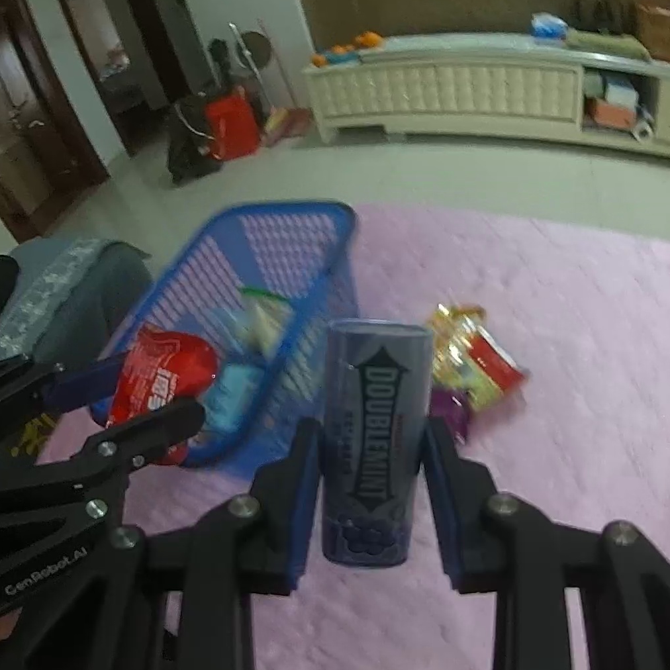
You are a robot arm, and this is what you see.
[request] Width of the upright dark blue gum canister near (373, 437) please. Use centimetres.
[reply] I'd estimate 2.8 centimetres.
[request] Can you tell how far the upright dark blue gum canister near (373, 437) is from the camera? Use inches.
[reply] Estimated at 4.2 inches.
